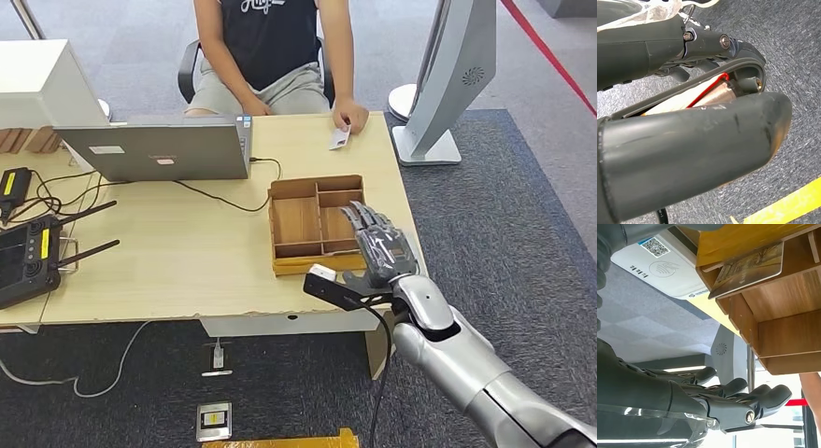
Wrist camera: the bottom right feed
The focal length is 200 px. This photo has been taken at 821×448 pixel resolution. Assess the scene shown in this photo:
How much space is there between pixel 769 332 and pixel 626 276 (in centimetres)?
159.5

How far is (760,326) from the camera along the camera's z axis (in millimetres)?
269

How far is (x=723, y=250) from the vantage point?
171mm

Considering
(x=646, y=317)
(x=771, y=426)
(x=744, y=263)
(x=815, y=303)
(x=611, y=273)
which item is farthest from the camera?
(x=771, y=426)

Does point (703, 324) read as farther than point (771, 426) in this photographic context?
No

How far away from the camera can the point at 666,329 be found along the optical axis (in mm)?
2653

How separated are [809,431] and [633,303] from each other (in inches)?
117.85

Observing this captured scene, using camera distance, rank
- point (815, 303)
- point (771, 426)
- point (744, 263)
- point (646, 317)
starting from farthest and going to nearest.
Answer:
point (771, 426) → point (646, 317) → point (815, 303) → point (744, 263)

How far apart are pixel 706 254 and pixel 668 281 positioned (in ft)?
0.332

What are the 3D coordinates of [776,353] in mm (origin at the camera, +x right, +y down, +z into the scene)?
(84, 21, 242)

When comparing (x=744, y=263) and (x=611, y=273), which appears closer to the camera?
(x=744, y=263)

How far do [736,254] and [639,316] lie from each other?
2.310 meters

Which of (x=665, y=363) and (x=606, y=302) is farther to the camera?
(x=665, y=363)

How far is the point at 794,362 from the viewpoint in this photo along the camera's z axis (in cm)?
24.6

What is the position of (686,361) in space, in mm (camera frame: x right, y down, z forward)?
(-396, 475, 3797)

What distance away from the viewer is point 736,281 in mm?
134

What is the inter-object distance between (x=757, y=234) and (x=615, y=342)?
3.430 m

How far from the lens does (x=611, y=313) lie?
7.629 feet

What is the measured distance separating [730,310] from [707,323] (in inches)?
85.34

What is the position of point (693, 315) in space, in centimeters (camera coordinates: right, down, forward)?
(-15.5, -21.9, 219.4)

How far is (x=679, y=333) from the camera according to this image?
2.746 metres

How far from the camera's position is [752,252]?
0.155 m

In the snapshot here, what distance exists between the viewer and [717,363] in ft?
4.752
